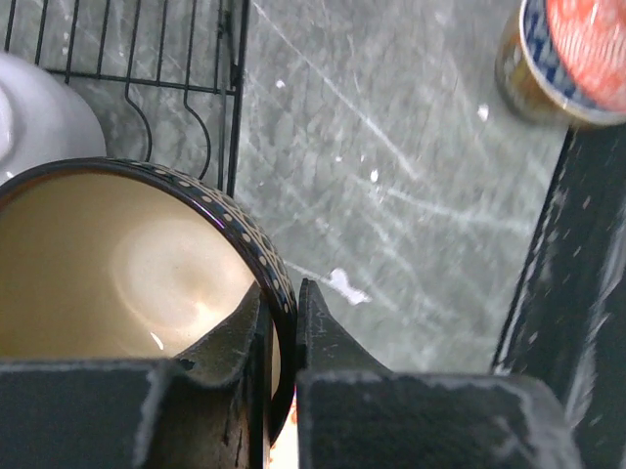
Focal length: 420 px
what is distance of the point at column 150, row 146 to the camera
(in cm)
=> 28.0
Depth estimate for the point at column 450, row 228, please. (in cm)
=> 31.5
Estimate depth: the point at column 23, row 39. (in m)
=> 0.274
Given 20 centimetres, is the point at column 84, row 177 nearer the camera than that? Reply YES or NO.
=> YES
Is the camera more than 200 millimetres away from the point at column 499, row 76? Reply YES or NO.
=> YES
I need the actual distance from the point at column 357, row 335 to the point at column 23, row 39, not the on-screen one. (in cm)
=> 29.8
